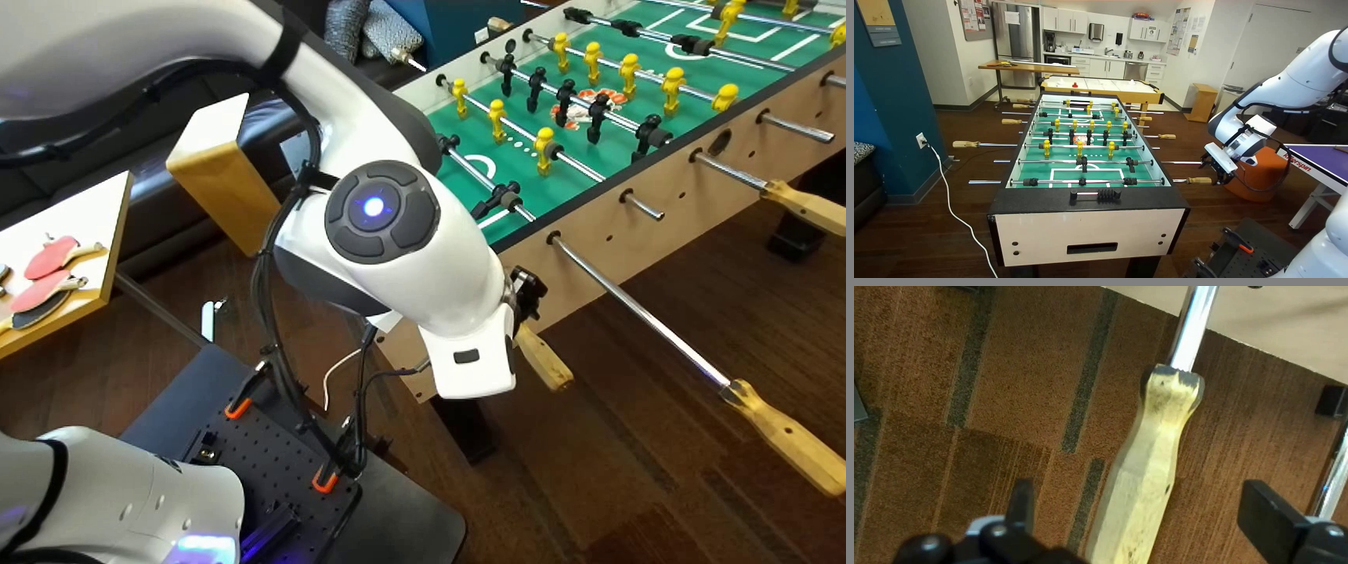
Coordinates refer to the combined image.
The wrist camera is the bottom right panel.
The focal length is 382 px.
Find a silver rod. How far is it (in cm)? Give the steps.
Pixel: (1199, 311)
Endpoints: (1182, 309), (1208, 317)
Span in the image = sqrt((1208 - 1182)**2 + (317 - 309)**2) = 27 px
Real span ~ 1.5 cm
Distance = focal length * real span / span in the image = 382 * 1.5 / 27 = 21.2 cm
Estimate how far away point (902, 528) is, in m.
1.024
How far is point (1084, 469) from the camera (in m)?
1.151
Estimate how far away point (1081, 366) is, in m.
1.070
